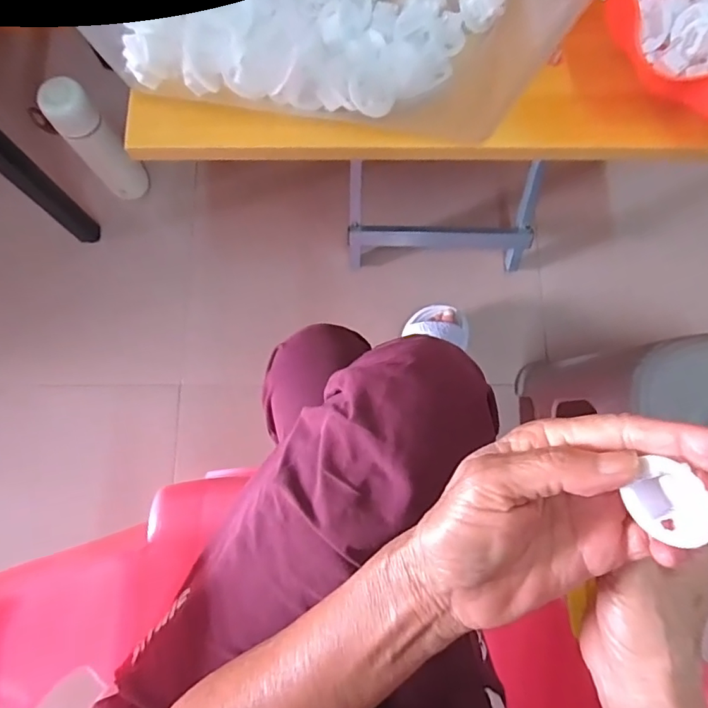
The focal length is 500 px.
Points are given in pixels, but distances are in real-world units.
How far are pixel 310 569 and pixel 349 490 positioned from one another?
0.181 ft

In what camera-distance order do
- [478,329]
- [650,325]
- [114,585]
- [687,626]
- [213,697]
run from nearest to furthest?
[687,626] < [213,697] < [114,585] < [478,329] < [650,325]

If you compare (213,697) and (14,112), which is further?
(14,112)

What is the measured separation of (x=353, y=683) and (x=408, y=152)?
1.064 feet

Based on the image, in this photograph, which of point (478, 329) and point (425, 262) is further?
point (425, 262)

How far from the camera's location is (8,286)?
4.218ft

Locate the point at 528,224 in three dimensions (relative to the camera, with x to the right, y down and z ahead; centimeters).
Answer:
(27.4, -20.3, 79.1)

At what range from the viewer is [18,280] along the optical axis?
1.298 metres

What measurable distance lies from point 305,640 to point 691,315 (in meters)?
0.910

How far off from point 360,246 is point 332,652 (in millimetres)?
665

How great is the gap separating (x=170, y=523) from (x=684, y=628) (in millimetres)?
413

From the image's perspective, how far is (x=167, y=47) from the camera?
12.38 inches

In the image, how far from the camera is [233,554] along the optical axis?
12.75 inches

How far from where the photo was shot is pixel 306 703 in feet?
0.765

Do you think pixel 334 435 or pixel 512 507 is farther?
pixel 334 435

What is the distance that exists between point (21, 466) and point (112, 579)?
951 millimetres

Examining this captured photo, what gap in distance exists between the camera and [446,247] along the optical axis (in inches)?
32.35

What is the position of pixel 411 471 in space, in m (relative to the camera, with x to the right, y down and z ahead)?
(0.033, 0.068, 0.293)

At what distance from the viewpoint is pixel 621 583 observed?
9.10 inches

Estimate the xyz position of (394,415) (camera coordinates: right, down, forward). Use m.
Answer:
(0.024, 0.036, 0.294)

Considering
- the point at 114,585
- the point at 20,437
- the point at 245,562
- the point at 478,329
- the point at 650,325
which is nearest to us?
the point at 245,562

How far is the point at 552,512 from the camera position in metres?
0.219

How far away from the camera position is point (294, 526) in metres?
0.309
